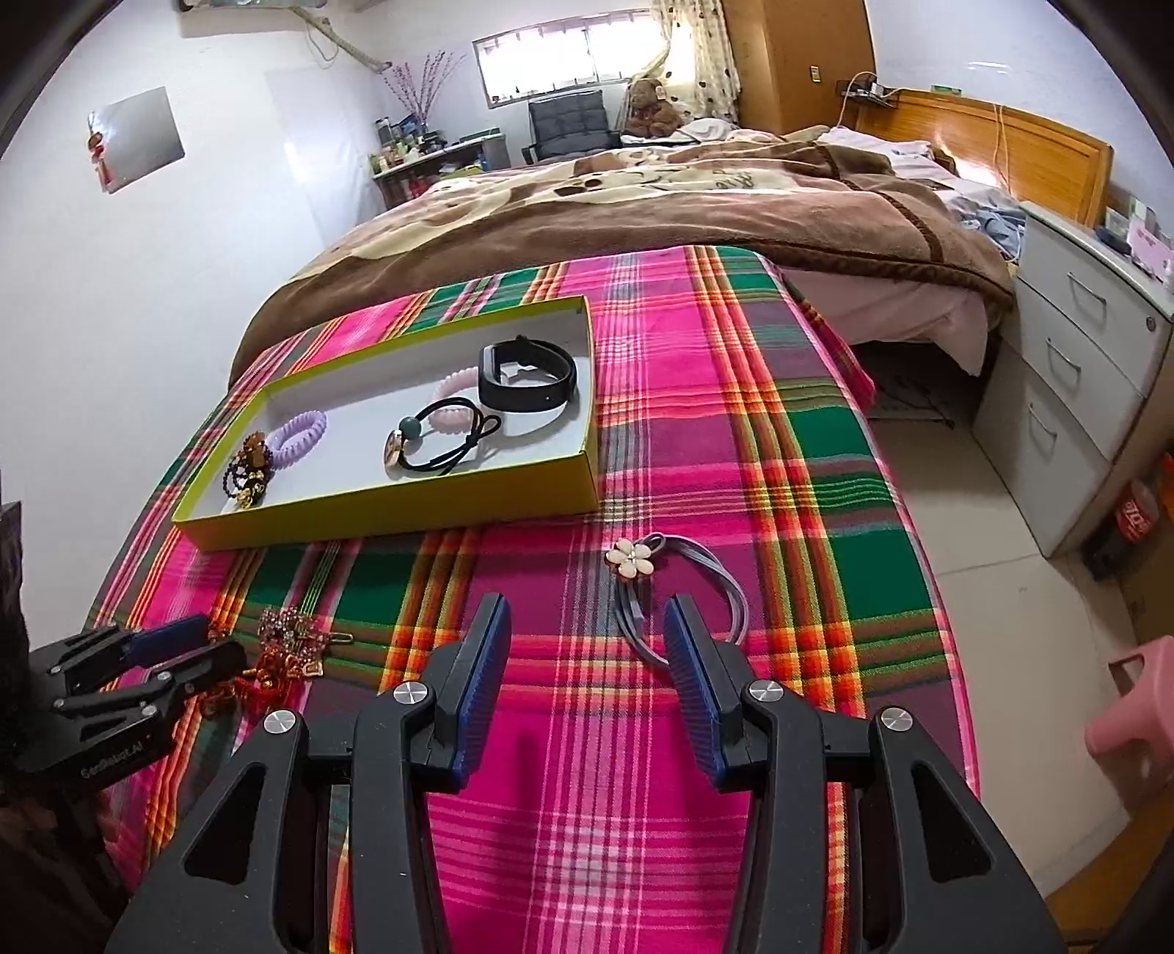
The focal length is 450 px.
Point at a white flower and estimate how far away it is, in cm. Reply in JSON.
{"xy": [629, 558], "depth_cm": 15.4}
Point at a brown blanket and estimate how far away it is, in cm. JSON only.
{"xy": [797, 203], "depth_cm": 63.2}
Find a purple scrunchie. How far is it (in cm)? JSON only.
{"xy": [295, 439], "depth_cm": 28.5}
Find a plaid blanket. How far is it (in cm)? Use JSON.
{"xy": [588, 833], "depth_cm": 10.5}
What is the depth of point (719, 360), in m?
0.246
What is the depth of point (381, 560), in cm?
19.4
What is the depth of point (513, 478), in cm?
17.2
